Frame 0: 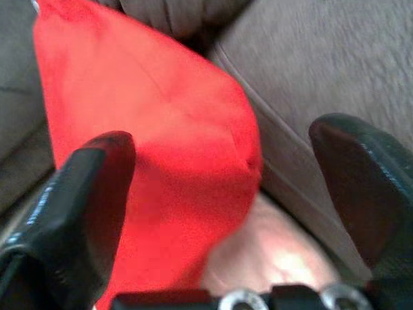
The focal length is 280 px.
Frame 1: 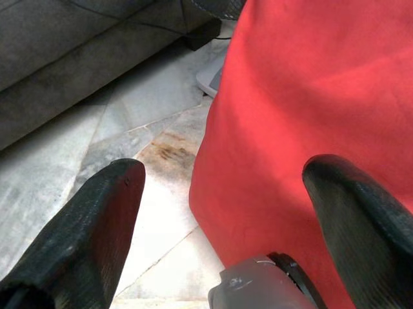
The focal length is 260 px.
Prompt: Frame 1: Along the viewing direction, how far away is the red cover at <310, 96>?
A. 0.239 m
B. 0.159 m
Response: A. 0.239 m

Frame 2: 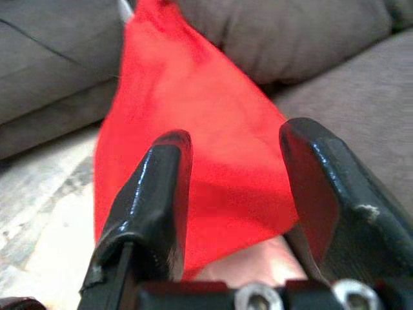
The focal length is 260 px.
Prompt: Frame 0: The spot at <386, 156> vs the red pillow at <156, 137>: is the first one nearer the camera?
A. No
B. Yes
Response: B. Yes

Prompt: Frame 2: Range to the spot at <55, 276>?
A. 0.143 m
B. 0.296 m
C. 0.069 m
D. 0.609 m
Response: D. 0.609 m

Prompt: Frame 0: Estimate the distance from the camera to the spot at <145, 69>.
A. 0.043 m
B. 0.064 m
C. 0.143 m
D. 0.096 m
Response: C. 0.143 m

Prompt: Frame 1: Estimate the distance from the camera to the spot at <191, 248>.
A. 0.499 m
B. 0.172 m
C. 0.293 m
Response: A. 0.499 m

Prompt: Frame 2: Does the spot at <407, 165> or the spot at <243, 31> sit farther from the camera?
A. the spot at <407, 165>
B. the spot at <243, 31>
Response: B. the spot at <243, 31>

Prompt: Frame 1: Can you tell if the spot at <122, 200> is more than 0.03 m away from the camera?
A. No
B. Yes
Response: B. Yes

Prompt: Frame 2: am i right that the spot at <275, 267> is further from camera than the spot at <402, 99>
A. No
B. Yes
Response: B. Yes

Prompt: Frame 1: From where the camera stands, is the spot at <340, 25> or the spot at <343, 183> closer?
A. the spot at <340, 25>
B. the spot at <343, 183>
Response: B. the spot at <343, 183>

